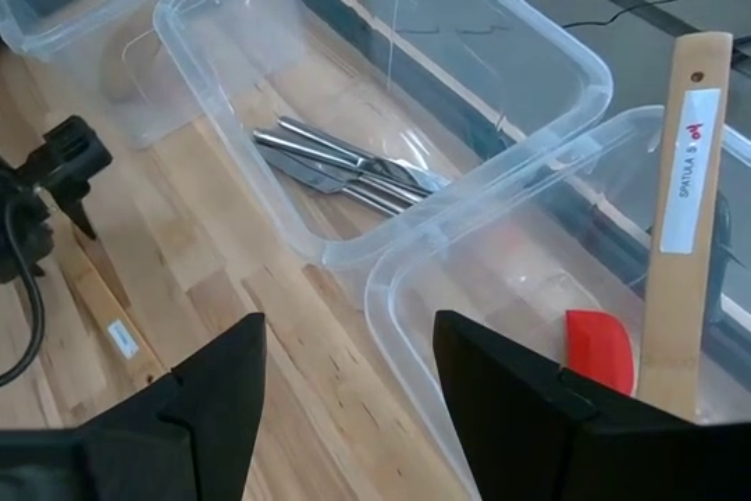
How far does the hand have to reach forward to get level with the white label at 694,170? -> 104 mm
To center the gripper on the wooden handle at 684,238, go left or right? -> right
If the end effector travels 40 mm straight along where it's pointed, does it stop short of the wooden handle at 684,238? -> yes
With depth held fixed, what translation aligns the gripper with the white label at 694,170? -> 160 mm right; 19 mm up
